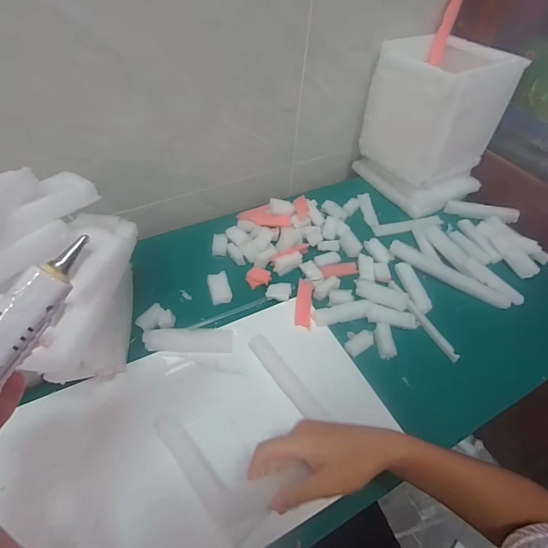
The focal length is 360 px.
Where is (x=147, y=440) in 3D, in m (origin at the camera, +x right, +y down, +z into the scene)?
(-0.167, 0.220, 0.473)

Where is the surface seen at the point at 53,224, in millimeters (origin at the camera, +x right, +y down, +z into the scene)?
(-259, -58, 420)

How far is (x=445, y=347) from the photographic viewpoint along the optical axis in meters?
0.60

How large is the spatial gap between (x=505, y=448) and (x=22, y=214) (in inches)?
55.85

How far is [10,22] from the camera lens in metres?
0.47

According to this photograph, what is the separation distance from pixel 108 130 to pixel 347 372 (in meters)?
0.57

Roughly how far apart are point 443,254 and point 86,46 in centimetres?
72.0

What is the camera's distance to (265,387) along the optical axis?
20.98 inches

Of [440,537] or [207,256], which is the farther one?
[440,537]

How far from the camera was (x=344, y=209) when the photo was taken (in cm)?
82.7

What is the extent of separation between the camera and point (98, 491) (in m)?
0.44

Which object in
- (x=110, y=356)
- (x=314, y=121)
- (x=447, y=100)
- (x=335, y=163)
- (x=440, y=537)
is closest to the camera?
(x=110, y=356)

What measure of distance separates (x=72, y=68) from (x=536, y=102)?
94.5cm

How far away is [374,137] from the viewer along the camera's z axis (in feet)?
2.81

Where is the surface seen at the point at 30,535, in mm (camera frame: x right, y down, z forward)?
(-278, 298, 406)

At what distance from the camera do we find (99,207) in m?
0.67

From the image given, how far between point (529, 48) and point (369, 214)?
49.3 cm

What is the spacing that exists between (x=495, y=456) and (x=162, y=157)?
1354 millimetres

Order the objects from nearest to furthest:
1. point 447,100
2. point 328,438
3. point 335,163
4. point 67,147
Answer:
point 328,438, point 67,147, point 447,100, point 335,163

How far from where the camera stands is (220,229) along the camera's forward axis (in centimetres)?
75.8

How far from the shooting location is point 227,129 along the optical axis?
28.79 inches

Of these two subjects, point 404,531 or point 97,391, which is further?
point 404,531
